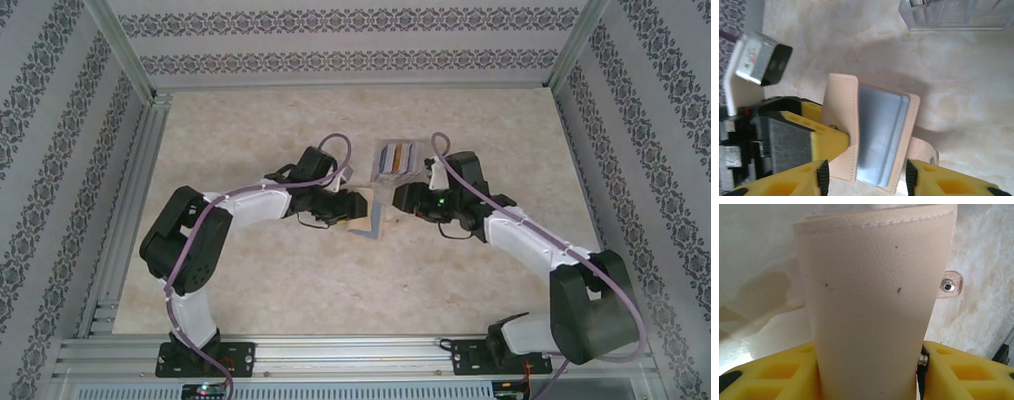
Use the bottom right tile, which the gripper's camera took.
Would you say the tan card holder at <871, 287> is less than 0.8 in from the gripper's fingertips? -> No
